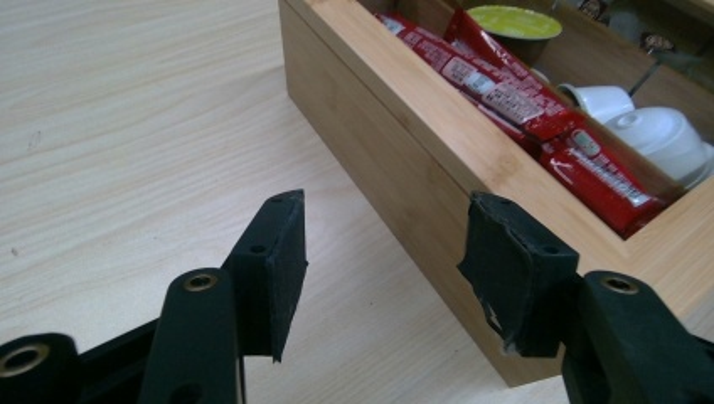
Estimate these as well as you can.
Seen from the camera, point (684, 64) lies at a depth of 22.0 centimetres.
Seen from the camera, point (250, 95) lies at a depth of 26.5 centimetres.
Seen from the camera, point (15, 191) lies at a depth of 20.9 centimetres.
